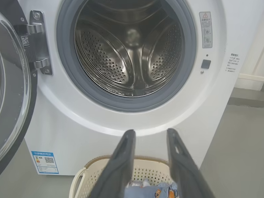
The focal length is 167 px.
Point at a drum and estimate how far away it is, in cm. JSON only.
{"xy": [132, 54], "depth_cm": 44.4}
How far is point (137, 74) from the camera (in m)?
0.458
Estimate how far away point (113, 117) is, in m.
0.481
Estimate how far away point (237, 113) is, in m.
1.180
